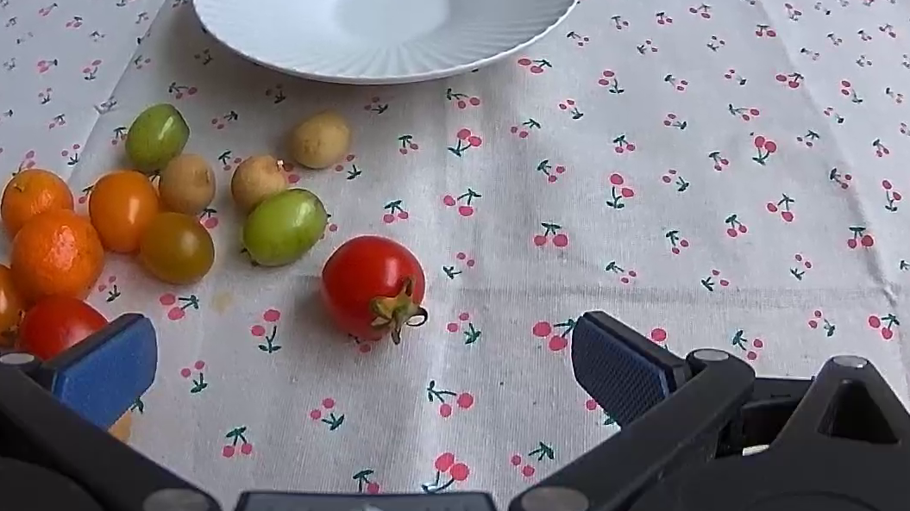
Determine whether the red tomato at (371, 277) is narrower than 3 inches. Yep.
